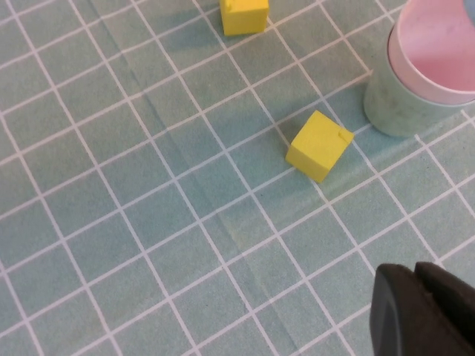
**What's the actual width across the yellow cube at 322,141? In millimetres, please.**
34 mm, roughly.

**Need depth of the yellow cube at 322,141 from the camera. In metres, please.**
Its depth is about 0.334 m.

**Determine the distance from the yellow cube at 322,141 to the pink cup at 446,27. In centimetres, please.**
It comes to 11.3 cm.

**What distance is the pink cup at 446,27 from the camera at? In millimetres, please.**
Depth: 314 mm.

